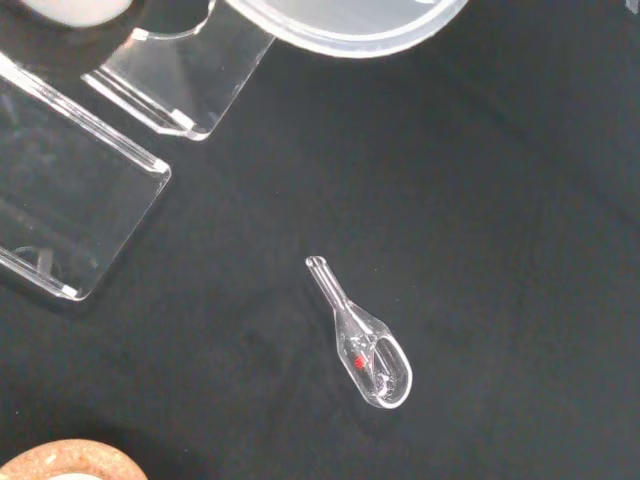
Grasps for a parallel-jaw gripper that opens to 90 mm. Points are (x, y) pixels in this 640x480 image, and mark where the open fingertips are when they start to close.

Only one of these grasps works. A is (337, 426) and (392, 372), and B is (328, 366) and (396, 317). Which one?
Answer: B

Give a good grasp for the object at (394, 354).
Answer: [[336, 366], [389, 318]]

